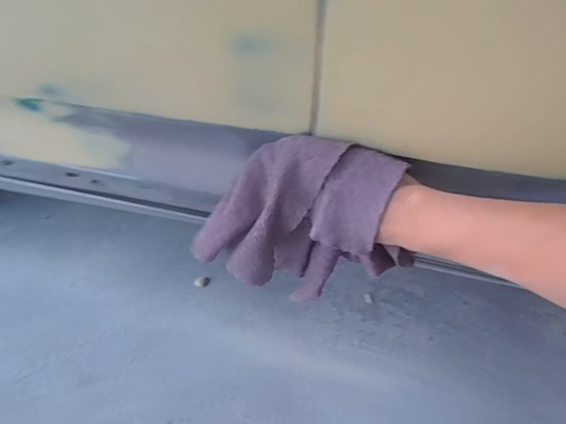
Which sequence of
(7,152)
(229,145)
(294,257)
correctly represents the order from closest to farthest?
(229,145)
(294,257)
(7,152)

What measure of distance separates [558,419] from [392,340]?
26.2 cm

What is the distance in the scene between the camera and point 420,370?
0.69 m

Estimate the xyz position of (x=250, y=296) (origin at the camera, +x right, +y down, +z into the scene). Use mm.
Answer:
(-63, 166, 795)

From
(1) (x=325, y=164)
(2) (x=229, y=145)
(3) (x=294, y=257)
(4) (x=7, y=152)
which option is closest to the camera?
(1) (x=325, y=164)

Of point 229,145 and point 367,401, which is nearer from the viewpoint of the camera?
point 229,145

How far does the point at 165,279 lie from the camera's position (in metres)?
0.86

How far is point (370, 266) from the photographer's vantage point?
449 mm

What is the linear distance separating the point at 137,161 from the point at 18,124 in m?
0.17

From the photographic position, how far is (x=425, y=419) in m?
0.63

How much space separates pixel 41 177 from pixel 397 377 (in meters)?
0.65

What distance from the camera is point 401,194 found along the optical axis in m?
0.36

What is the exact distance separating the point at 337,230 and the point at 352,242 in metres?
0.02

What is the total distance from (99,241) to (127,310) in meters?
0.22

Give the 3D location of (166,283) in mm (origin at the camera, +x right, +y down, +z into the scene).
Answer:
(-247, 152, 856)

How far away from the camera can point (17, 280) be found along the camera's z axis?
2.939 feet

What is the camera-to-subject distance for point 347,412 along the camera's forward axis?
647mm

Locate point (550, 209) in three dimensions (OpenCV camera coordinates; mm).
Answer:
(177, -1, 268)

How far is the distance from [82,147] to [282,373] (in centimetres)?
47.7

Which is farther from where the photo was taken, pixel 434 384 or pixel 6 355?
pixel 6 355

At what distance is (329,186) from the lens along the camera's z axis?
1.306 ft

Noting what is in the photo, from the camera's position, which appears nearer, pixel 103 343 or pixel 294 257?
pixel 294 257

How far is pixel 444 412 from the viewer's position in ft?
2.08
